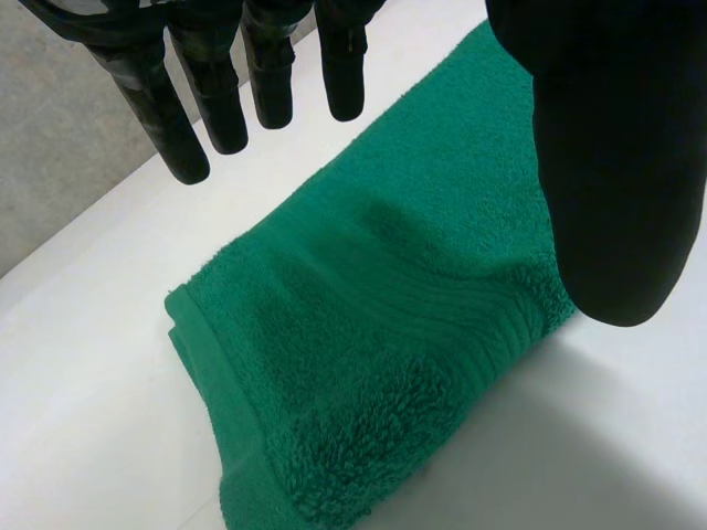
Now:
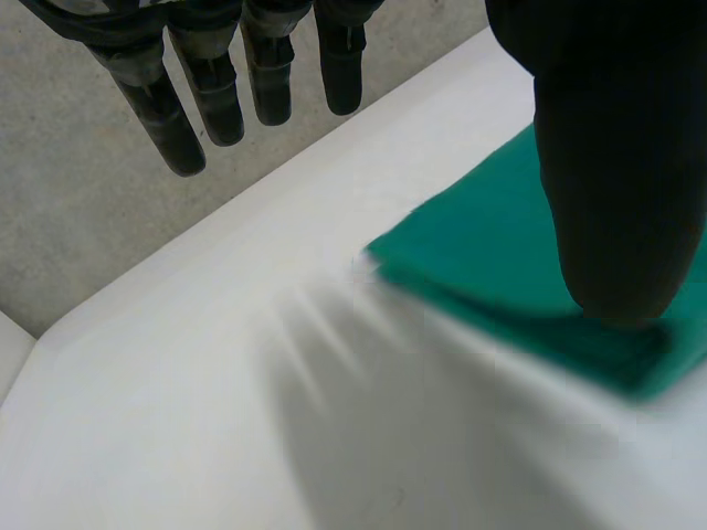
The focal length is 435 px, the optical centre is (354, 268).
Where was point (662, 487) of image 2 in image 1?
[627, 392]
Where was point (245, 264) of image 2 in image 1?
[199, 205]
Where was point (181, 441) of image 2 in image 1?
[149, 390]
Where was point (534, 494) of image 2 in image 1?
[507, 410]
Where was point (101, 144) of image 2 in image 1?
[16, 78]
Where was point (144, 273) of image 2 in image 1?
[89, 222]
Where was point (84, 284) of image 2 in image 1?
[23, 238]
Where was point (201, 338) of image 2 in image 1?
[159, 285]
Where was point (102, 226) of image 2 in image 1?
[34, 174]
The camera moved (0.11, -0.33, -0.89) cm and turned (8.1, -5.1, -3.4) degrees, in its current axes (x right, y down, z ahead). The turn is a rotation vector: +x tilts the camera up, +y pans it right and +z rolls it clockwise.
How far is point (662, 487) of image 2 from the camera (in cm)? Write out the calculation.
In image 1: (627, 392)
Lens distortion: small
Without the rotation = (627, 392) rotated by (-8.1, 5.1, 3.4) degrees = (692, 492)
Shift in x = 692 - 662 = 30 px
Pixels from centre = 692 - 354 = 338 px
Depth = (focal length · move right - pixels from centre · move ahead) / shift = (435 · 0.11 - 338 · (-0.89)) / 30 = (47.85 - (-300.82)) / 30 = 348.67 / 30 = 11.6 cm
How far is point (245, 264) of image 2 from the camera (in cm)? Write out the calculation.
In image 1: (199, 205)
Lens distortion: small
Without the rotation = (199, 205) rotated by (-8.1, 5.1, 3.4) degrees = (245, 260)
Shift in y = 260 - 264 = -4 px, too small to triangulate
Depth by eye ≈ 41.2 cm
